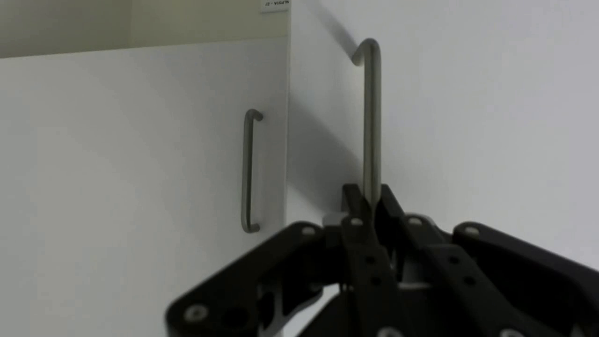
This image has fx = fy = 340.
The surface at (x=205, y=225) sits 0.329 meters from the camera.
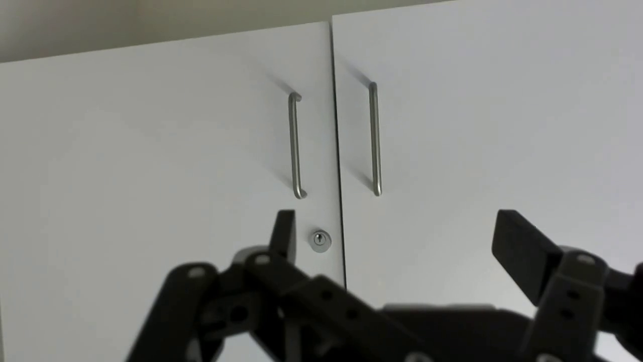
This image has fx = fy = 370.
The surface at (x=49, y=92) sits 0.462 meters from the camera.
